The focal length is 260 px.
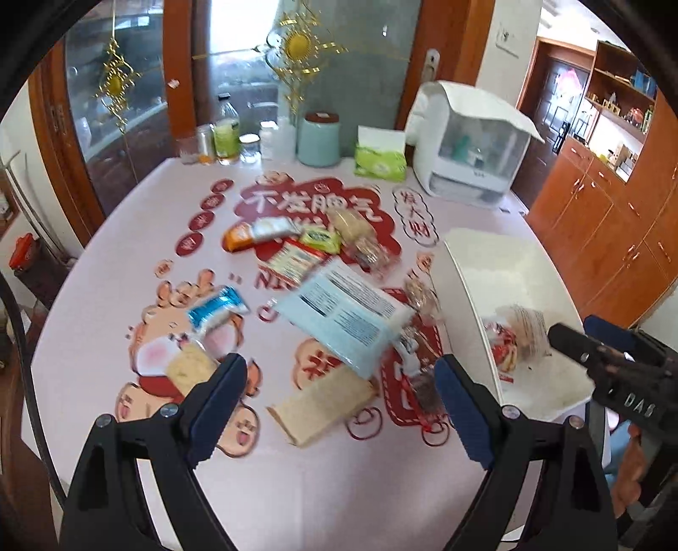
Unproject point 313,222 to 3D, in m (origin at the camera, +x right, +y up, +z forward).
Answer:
(-0.044, 0.122, 0.477)

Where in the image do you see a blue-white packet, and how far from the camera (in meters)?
(218, 307), 0.321 meters

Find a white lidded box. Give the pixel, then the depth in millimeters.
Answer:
(470, 144), 483 millimeters

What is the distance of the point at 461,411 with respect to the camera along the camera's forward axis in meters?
0.081

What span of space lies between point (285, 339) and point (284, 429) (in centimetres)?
11.7

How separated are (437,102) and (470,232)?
341 mm

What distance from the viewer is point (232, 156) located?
23.75 inches

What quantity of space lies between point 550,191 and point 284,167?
2136 millimetres

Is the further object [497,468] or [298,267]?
[298,267]

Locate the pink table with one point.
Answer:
(297, 488)

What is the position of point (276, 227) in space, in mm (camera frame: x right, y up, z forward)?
(-103, 101, 428)

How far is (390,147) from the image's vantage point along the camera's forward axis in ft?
1.929

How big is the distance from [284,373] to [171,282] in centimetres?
23.7

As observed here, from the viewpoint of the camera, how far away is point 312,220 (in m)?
0.482

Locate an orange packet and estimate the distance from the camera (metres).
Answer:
(240,237), 0.405 metres

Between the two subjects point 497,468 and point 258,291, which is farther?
point 258,291

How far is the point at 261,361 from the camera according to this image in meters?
0.304

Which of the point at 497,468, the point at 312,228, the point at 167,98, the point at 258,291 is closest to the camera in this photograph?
the point at 497,468

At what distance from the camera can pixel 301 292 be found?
341 mm

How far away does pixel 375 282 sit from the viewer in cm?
40.2

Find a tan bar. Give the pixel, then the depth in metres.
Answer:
(322, 405), 0.266 metres

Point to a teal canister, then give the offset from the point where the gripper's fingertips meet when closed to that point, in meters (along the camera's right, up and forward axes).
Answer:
[320,138], offset (-0.040, 0.396, 0.428)

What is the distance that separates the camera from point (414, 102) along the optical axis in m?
0.513
